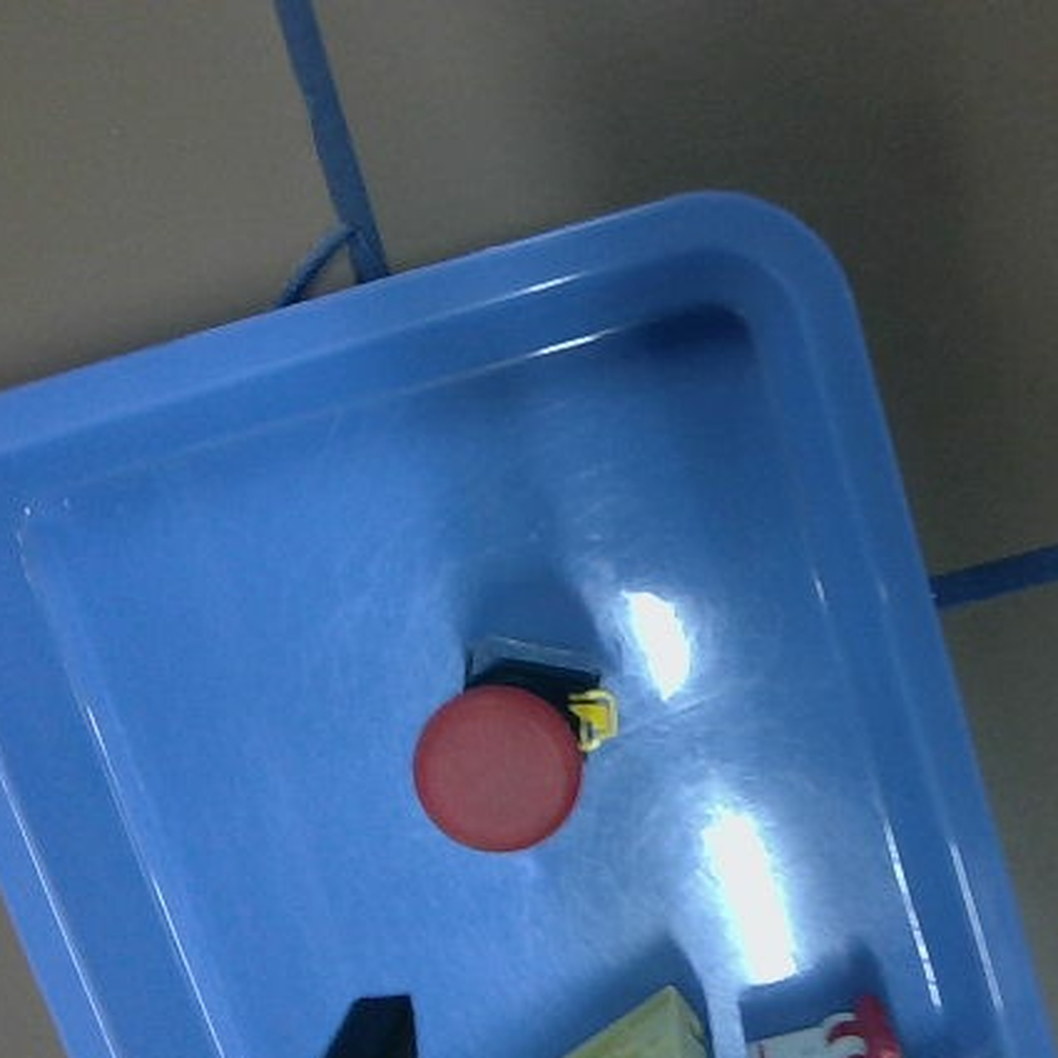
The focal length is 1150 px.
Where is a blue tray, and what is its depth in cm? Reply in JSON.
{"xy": [245, 573], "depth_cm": 32.1}
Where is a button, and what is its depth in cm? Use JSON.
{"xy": [511, 755], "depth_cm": 25.3}
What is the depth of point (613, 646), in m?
0.322
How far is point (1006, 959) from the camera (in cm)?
31.3
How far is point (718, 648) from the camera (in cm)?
32.3
